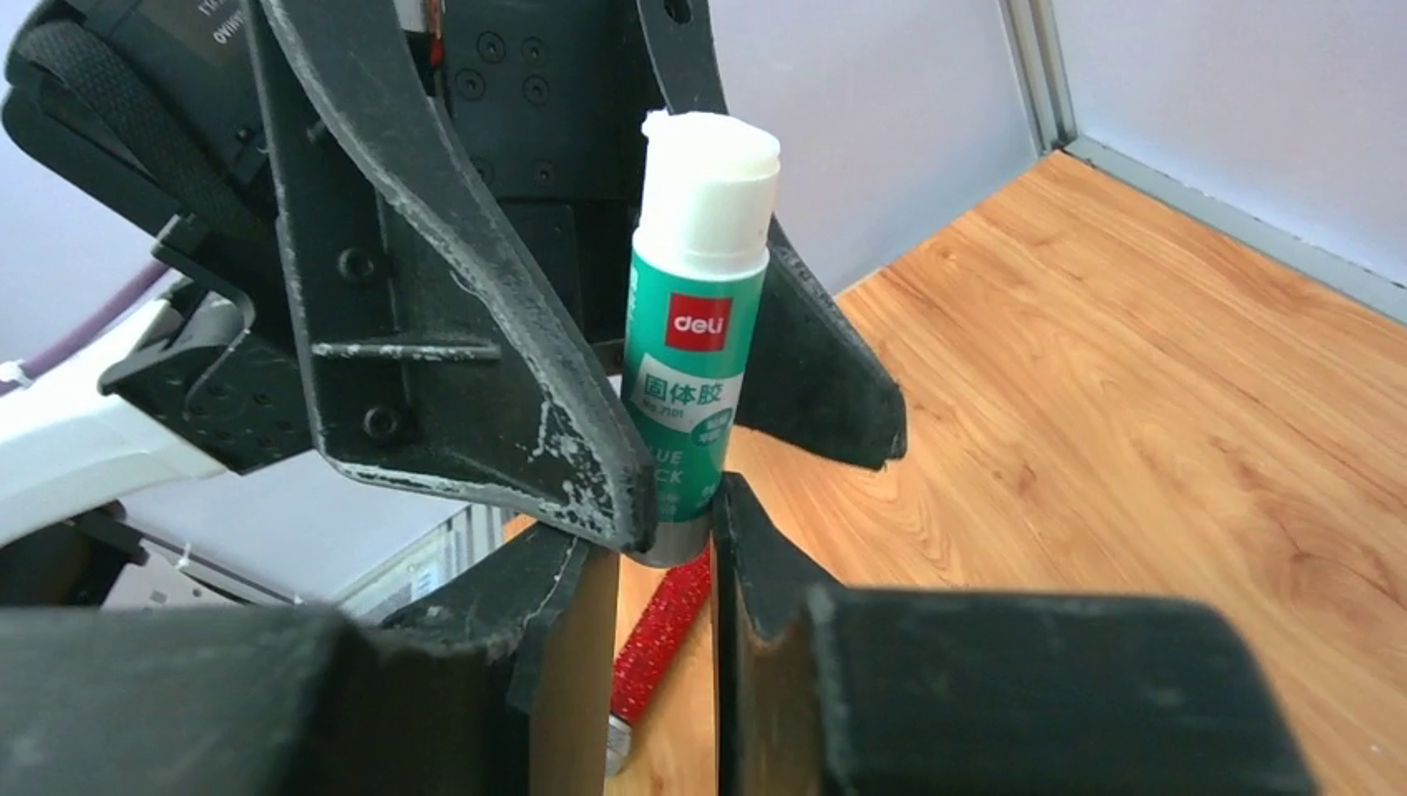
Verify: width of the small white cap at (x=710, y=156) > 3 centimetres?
No
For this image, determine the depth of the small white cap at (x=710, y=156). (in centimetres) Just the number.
8.9
